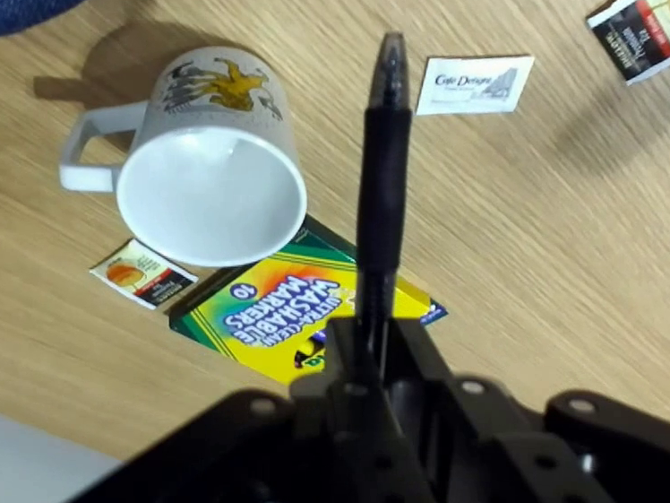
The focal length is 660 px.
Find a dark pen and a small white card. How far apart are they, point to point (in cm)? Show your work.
Dark pen: pixel (389, 111), depth ≈ 15.0 cm
Small white card: pixel (468, 84), depth ≈ 36.7 cm
Gap in the image plane ≈ 11.6 cm
Depth gap = 36.7 - 15.0 = 21.7 cm
Distance = √(gap in the image plane² + depth gap²) = √(11.6² + 21.7²) = 24.6 cm
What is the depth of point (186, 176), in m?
0.341
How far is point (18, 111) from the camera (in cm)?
39.2
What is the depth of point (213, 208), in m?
0.352
